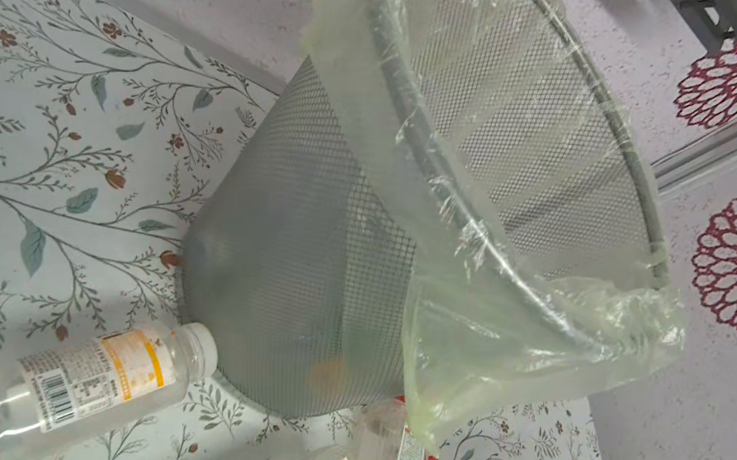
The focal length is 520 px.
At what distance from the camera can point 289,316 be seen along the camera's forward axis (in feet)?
1.095

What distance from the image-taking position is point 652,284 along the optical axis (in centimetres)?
31.9

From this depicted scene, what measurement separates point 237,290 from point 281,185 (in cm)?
8.9

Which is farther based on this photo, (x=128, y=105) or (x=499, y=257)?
(x=128, y=105)

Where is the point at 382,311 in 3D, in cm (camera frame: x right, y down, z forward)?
(0.6, 4.3, 27.6)

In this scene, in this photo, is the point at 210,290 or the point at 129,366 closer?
the point at 129,366

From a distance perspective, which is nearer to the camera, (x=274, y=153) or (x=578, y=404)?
(x=274, y=153)

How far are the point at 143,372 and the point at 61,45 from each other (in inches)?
11.35

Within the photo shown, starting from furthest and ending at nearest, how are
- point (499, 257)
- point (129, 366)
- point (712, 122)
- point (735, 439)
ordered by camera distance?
point (712, 122)
point (735, 439)
point (129, 366)
point (499, 257)

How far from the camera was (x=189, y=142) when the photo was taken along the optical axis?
0.494m

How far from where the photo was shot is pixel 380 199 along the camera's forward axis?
0.758 ft

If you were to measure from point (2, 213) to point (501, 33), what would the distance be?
376mm

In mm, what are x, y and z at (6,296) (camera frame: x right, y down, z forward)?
(-243, 43, 335)

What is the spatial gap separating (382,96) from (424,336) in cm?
10.3

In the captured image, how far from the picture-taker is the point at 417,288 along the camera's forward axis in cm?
22.8

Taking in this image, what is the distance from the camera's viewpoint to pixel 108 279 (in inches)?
15.16

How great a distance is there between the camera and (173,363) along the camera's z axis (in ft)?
1.088

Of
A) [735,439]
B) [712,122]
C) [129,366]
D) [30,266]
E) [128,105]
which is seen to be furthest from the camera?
[712,122]

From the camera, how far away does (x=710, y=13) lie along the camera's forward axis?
547 mm

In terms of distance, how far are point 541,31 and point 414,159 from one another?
244 mm

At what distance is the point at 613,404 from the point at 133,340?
0.756 meters

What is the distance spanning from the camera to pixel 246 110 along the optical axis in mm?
561

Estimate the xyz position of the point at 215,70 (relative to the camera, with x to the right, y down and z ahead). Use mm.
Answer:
(-161, -151, 555)
